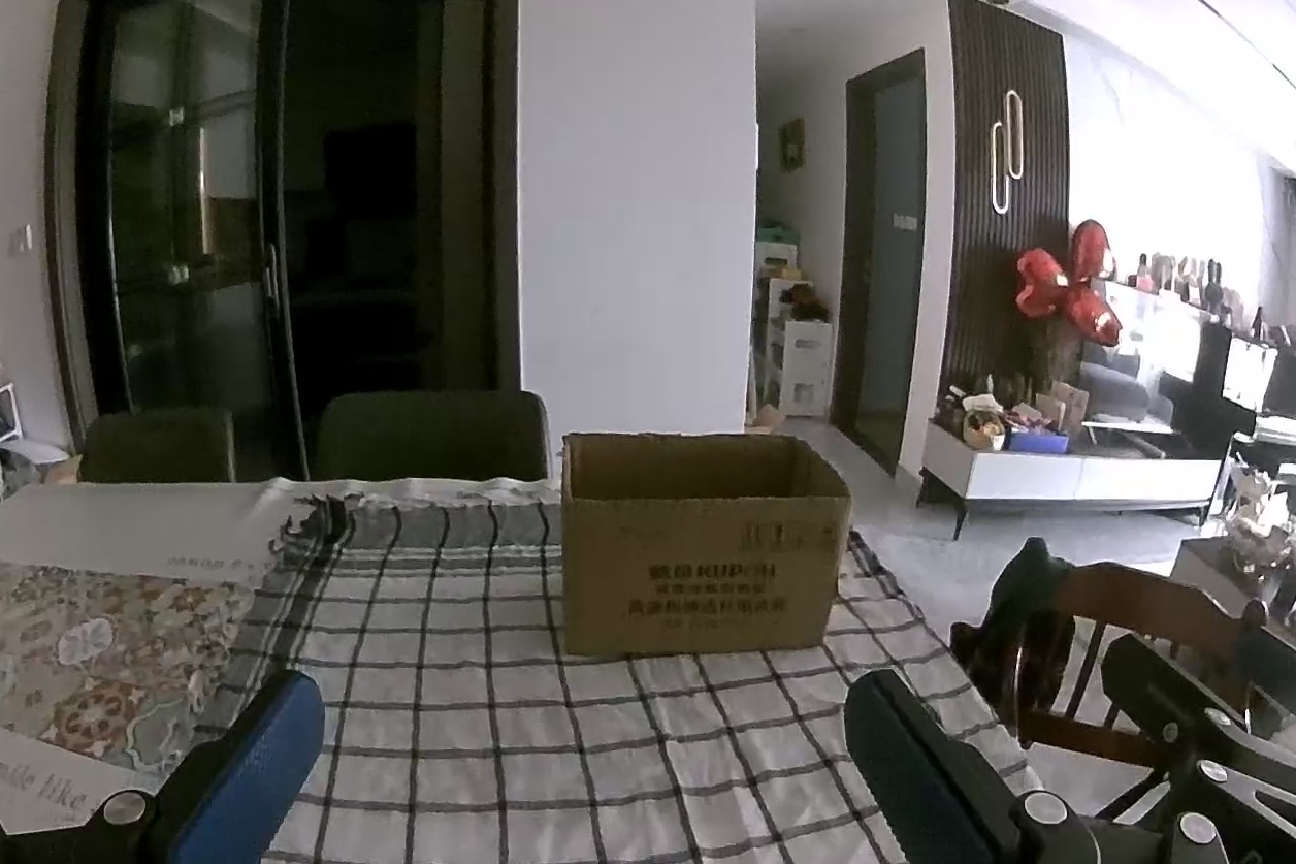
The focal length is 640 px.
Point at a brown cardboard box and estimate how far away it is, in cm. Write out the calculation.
Pixel: (699, 560)
Opposite edges: (562, 546), (846, 544)
Apparent size = sqrt((846 - 562)**2 + (546 - 544)**2) = 284 px
Real size ~ 22.9 cm
Distance from the camera = focal length * real size / apparent size = 640 * 22.9 / 284 = 51.6 cm
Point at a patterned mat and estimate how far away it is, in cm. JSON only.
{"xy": [96, 649], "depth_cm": 49.2}
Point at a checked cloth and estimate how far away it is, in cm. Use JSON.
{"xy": [582, 826], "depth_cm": 36.5}
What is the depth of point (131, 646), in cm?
50.5
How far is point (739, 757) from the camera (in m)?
0.42
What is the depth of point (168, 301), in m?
1.60
